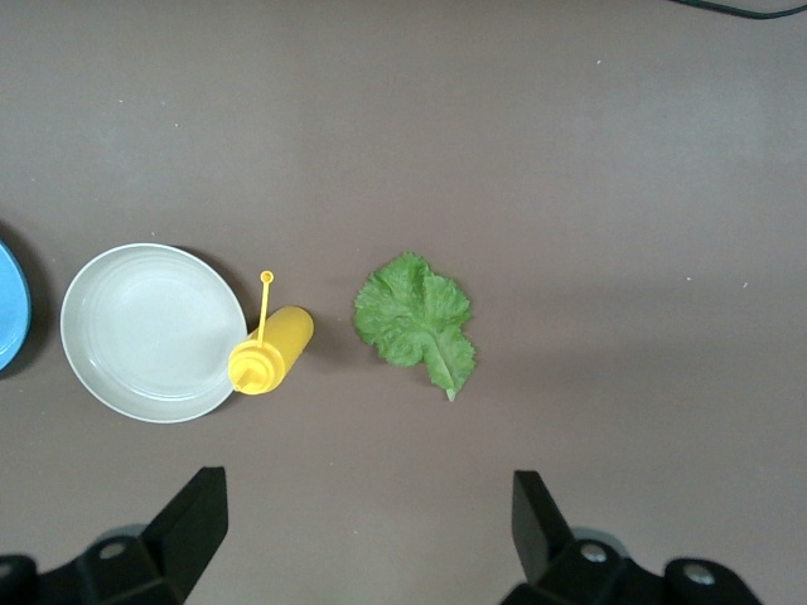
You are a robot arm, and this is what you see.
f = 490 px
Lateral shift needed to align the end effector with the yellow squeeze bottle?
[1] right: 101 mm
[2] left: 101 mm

2

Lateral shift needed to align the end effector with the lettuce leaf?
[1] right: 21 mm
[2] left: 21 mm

1

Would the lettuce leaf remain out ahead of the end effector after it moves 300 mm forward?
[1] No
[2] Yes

2

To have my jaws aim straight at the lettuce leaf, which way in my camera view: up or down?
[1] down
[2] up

2

